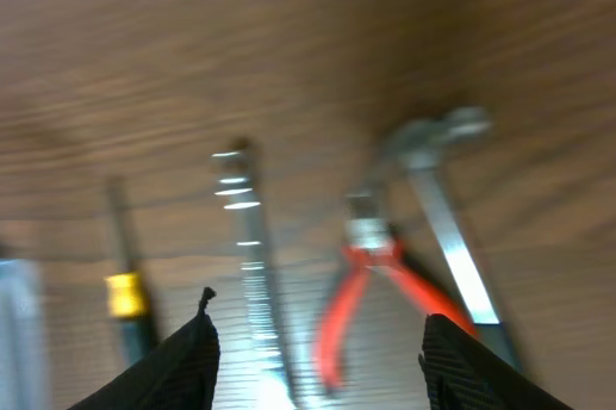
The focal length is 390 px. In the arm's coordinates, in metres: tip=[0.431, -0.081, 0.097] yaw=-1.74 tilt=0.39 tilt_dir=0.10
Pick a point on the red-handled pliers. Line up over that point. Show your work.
Red-handled pliers: at (373, 252)
Where the gripper would land: (342, 261)
Gap right in the image ≈ 0.016 m
Gap up in the image ≈ 0.006 m
Image right, in the arm's axes = (cos(yaw), sin(yaw)) = (cos(-1.74), sin(-1.74)) = (-0.168, -0.986)
Image up, in the arm's axes = (-sin(yaw), cos(yaw)) = (0.986, -0.168)
Move = gap right × image right + gap up × image up = 0.016 × (-0.168, -0.986) + 0.006 × (0.986, -0.168) = (0.003, -0.017) m
Goal = tip + move = (0.431, -0.081) + (0.003, -0.017) = (0.434, -0.098) m
Length of the move = √(0.003² + (-0.017)²) = 0.017 m
Lined up before moving (within 0.02 m)? 0.017 < 0.02, so yes
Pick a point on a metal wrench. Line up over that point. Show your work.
Metal wrench: at (275, 398)
Where the gripper would land: (342, 261)
Gap right in the image ≈ -0.036 m
Gap up in the image ≈ -0.078 m
Image right, in the arm's axes = (cos(yaw), sin(yaw)) = (cos(-1.74), sin(-1.74)) = (-0.168, -0.986)
Image up, in the arm's axes = (-sin(yaw), cos(yaw)) = (0.986, -0.168)
Move = gap right × image right + gap up × image up = -0.036 × (-0.168, -0.986) + (-0.078) × (0.986, -0.168) = (-0.071, 0.049) m
Goal = tip + move = (0.431, -0.081) + (-0.071, 0.049) = (0.360, -0.032) m
Length of the move = √((-0.071)² + 0.049²) = 0.086 m
Lined up before moving (within 0.02 m)? 0.086 ≥ 0.02, so no
